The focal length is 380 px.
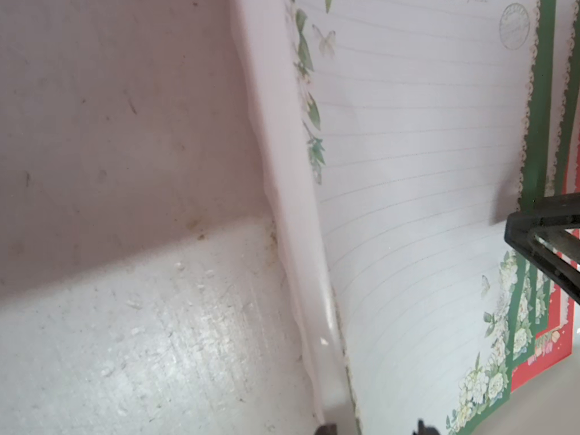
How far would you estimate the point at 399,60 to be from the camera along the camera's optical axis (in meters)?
0.152

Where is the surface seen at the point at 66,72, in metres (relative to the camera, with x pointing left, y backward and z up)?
(0.060, -0.126, 0.038)

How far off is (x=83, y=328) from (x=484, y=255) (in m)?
0.179

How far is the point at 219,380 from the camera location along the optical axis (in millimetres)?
159

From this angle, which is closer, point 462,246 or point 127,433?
point 127,433

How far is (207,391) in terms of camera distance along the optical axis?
6.24 inches

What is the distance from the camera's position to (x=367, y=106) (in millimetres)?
150

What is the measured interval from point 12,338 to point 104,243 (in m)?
0.035

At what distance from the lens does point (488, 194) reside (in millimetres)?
183

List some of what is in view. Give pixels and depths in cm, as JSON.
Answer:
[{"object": "green-bordered top sheet", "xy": [417, 144], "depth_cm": 16.1}]

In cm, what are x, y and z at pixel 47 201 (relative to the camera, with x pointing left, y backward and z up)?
(6.8, -13.0, 0.4)

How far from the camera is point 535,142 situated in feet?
0.623

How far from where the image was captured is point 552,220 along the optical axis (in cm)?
16.5

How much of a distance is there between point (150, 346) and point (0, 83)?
8.5 centimetres

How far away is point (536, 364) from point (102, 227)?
0.264 m

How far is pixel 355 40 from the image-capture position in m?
0.144

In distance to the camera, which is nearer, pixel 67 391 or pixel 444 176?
pixel 67 391
